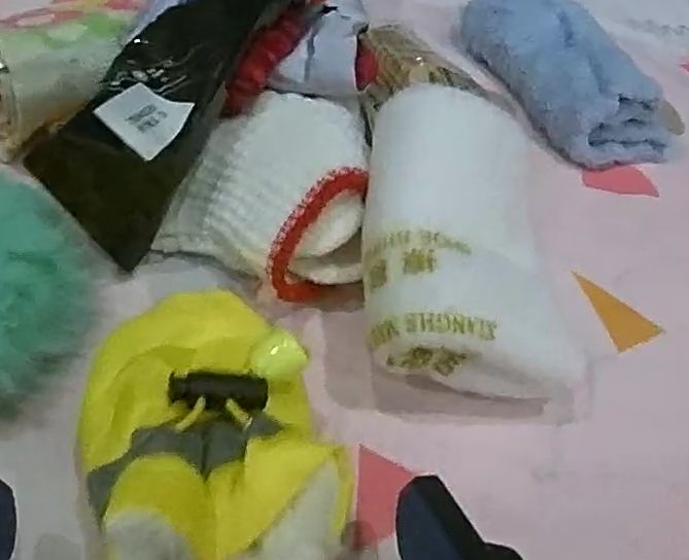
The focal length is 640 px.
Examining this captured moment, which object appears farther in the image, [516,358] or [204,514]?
[516,358]

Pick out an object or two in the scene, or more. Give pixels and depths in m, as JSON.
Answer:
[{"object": "yellow bootie", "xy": [204, 452], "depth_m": 0.113}]

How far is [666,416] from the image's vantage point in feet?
0.57

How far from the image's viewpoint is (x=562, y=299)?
0.648ft

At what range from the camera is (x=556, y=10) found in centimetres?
27.1

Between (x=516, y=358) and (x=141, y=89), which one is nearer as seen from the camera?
(x=516, y=358)

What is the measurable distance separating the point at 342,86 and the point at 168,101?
0.06 metres

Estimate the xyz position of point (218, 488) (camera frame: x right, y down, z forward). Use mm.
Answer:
(-22, 38, 108)

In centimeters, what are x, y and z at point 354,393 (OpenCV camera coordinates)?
(0.3, 3.0, 16.6)

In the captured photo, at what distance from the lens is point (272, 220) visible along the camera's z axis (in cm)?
16.5

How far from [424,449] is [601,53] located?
7.43 inches

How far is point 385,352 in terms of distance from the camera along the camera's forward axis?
14.5cm

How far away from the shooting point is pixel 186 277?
18.3 cm

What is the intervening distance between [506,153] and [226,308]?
8.8cm

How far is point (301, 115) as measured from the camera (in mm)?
188

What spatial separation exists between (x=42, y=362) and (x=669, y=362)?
0.19 m

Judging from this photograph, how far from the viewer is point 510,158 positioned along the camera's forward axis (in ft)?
0.57

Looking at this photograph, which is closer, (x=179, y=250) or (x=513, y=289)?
(x=513, y=289)
